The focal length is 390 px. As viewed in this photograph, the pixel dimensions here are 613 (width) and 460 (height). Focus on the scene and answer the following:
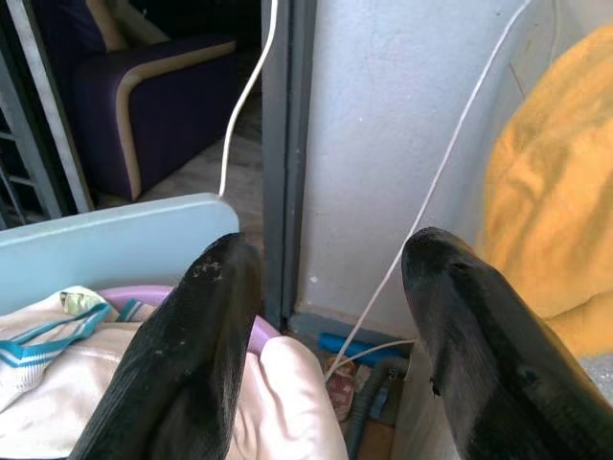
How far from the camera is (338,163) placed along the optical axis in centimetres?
81.2

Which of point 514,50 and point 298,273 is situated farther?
point 298,273

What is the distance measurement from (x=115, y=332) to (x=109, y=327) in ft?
0.041

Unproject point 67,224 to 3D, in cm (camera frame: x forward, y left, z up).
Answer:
(37.5, 23.5, 0.3)

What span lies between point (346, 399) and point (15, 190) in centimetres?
109.4

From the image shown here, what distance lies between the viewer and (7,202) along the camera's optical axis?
1.117m

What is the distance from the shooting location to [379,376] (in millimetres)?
921

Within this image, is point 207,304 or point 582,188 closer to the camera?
point 207,304

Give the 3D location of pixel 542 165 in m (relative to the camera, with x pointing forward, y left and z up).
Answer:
(0.206, -0.125, 0.033)

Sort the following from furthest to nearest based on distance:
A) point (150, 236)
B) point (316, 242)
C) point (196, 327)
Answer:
point (316, 242)
point (150, 236)
point (196, 327)

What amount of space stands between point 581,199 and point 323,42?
604 millimetres

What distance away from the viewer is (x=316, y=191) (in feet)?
2.815

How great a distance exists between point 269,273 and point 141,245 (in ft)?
1.813

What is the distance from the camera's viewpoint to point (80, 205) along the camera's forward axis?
4.085 feet

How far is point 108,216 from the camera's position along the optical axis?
1.282 feet

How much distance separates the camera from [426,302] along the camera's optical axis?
0.089 meters

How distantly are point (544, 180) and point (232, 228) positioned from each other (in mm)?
329

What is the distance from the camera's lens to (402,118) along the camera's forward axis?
72.7cm

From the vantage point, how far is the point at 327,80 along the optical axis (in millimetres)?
726

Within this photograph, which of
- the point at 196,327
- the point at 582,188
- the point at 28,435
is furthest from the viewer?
the point at 28,435

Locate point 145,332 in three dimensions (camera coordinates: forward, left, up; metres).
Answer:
(0.064, 0.027, -0.017)

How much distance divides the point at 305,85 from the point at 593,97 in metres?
0.568
